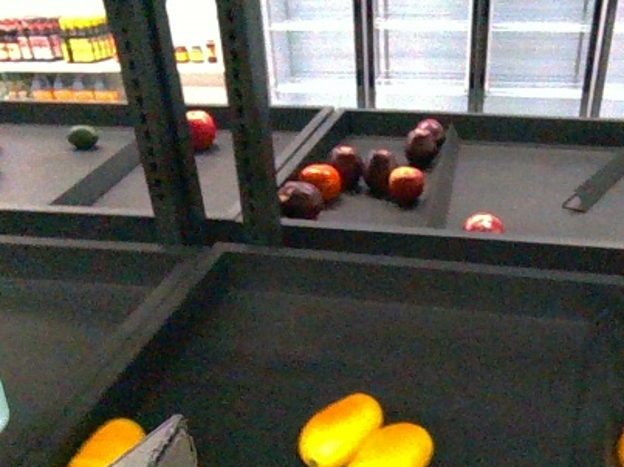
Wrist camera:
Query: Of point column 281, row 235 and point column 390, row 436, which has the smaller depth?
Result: point column 390, row 436
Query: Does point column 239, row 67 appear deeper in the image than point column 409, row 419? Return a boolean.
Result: true
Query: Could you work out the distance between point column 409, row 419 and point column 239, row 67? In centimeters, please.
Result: around 53.6 cm
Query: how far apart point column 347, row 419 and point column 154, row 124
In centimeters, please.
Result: around 50.1 cm
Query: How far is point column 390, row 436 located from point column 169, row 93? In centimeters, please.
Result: around 56.7 cm
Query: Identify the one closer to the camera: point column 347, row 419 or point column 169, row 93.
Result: point column 347, row 419
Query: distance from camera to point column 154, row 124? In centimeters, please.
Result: around 90.3 cm
